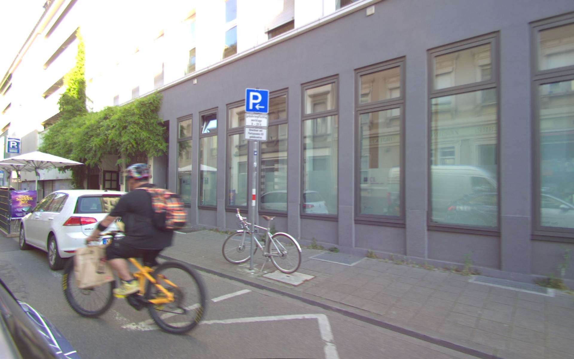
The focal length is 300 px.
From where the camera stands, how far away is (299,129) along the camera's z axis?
7.25 metres

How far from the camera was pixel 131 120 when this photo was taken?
11205 millimetres

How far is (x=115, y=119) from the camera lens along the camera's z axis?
38.0ft

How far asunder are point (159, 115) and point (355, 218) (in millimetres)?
9088

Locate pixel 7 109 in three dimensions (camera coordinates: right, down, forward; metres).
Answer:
(-36.57, -8.88, 39.58)

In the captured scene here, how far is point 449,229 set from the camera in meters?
5.14

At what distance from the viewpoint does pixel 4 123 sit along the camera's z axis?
3970 cm

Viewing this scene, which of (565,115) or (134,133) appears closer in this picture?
(565,115)

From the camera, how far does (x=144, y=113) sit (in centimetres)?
1166

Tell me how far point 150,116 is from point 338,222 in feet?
29.3

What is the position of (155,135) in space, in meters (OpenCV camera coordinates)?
(-5.05, -1.66, 11.81)

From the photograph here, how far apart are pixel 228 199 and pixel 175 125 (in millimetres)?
3983

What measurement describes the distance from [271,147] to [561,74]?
4453mm

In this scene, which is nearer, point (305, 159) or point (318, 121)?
point (305, 159)

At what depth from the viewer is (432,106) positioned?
210 inches

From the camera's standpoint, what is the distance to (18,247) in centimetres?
701

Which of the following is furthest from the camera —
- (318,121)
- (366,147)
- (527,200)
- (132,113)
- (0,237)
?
(132,113)

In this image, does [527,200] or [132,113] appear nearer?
[527,200]

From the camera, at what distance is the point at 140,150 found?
37.6 ft

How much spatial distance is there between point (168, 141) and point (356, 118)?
7.66 m

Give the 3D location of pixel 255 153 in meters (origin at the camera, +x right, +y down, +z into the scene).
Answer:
(-0.75, -0.67, 8.26)

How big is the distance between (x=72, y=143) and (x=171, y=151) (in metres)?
5.04

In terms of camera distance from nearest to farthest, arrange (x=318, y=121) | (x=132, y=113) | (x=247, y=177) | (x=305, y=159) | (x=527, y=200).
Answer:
(x=527, y=200) → (x=305, y=159) → (x=318, y=121) → (x=247, y=177) → (x=132, y=113)
